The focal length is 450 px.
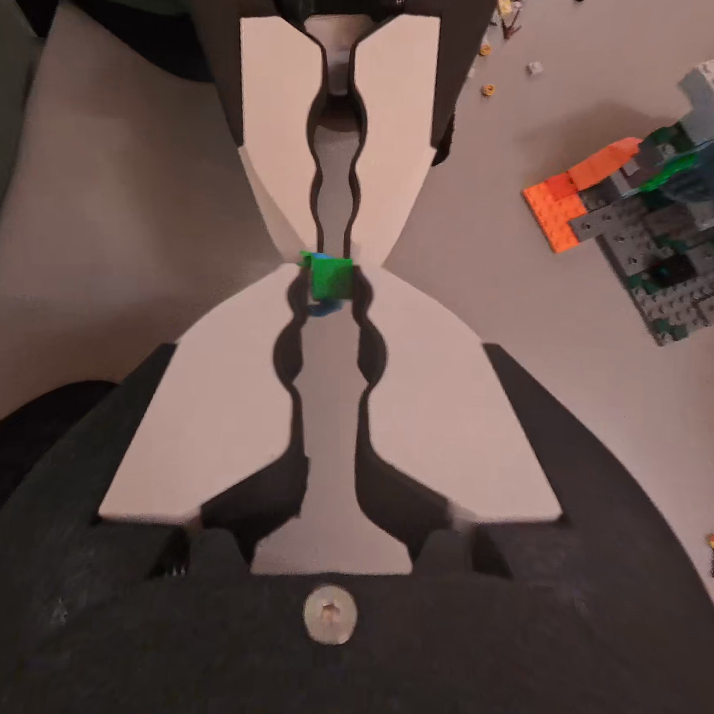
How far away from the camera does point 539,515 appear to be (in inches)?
2.70

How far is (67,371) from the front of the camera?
259 mm

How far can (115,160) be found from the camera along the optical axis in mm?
273

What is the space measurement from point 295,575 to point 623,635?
3.8 centimetres

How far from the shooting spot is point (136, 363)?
0.865 ft

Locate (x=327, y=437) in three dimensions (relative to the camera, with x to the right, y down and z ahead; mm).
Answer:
(-19, 44, 272)

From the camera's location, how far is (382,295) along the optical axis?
0.362ft

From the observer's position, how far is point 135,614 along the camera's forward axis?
2.06 inches

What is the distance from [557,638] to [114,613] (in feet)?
0.157

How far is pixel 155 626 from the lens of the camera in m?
0.052

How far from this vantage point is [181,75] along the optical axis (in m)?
0.281

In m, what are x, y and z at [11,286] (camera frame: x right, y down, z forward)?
(-0.214, -0.045, 0.259)

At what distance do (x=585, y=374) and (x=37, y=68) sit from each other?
419 millimetres

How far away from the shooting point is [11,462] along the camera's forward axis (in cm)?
23.4

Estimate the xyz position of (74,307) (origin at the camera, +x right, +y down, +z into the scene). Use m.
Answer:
(-0.174, -0.032, 0.262)

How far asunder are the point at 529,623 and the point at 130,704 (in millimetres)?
41
